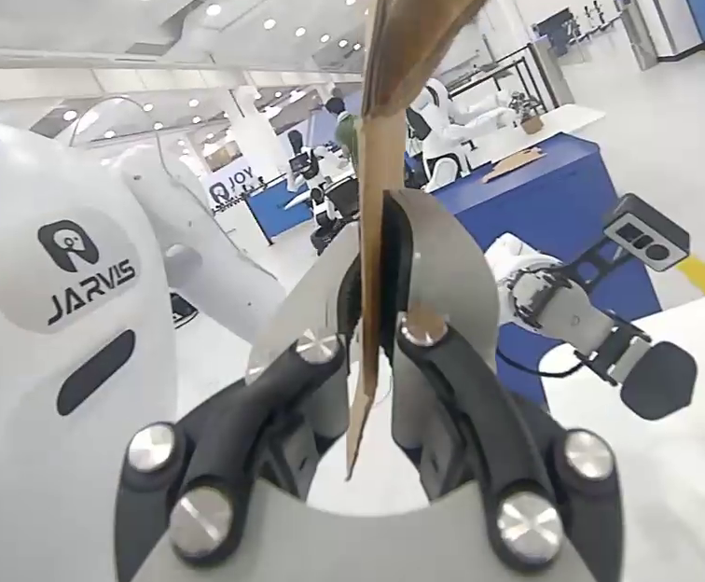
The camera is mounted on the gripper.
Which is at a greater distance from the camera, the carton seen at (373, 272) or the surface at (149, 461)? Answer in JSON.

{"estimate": "carton seen at (373, 272)"}

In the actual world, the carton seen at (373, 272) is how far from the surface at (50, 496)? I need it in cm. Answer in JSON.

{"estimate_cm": 24}

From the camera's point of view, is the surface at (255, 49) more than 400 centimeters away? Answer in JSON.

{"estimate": true}

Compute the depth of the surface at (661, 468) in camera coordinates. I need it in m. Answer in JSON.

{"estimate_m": 0.51}

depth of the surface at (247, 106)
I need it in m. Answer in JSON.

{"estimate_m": 5.54}

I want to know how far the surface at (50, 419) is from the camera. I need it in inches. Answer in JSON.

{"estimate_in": 10}

